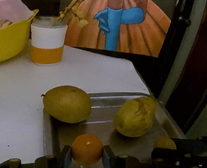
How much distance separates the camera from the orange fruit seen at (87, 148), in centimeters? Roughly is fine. I'd estimate 13 centimeters.
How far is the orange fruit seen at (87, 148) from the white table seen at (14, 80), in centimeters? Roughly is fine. Looks like 24 centimeters.
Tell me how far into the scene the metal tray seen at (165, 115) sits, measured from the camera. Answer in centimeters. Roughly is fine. That's 26 centimeters.
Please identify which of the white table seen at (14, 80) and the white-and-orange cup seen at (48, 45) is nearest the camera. The nearer one is the white table.
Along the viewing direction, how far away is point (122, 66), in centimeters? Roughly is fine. Its depth is about 46 centimeters.
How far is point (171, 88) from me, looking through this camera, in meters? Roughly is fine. It's 1.03 meters away.
